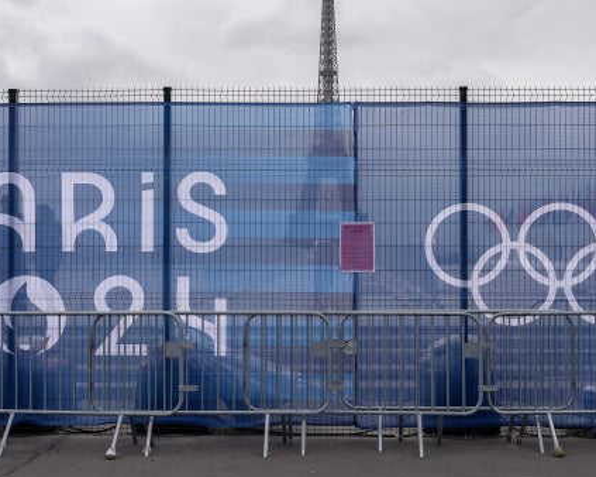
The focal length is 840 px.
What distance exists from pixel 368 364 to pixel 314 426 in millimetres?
810

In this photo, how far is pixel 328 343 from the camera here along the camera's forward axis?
710cm

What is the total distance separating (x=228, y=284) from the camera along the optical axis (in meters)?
7.55

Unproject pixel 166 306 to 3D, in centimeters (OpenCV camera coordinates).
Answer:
(-116, 60, 754)

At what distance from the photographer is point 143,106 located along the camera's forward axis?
7.61 m

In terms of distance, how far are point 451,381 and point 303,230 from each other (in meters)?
1.84

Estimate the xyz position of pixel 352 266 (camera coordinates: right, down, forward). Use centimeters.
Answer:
(49, 24, 746)

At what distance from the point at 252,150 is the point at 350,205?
1.00 meters

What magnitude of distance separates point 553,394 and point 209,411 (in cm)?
297

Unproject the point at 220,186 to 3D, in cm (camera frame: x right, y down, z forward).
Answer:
(-69, -46, 756)

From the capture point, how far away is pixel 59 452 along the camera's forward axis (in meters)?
7.10

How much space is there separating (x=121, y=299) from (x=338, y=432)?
89.5 inches

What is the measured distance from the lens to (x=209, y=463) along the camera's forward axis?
6697mm

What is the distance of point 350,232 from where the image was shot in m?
7.47

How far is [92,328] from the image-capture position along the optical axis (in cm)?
715

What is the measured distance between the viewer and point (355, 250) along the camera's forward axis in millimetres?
7453

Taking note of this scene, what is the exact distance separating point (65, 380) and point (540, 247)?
4.35 metres

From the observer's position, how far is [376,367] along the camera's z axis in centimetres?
734
